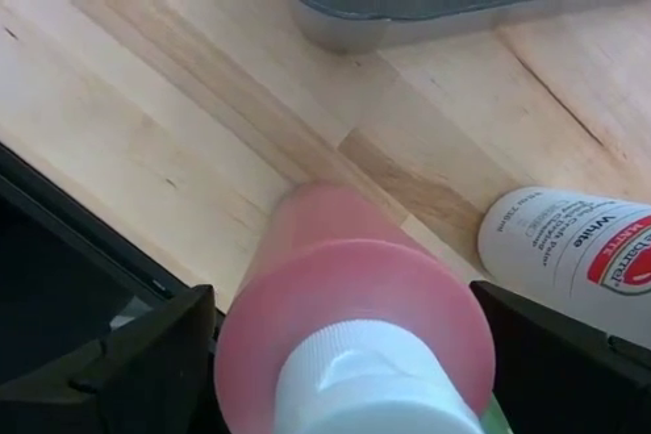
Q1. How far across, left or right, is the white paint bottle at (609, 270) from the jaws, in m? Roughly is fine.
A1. 0.07 metres to the right

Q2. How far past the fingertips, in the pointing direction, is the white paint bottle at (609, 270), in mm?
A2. 13 millimetres

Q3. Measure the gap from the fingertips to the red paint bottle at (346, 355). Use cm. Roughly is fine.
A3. 5 centimetres

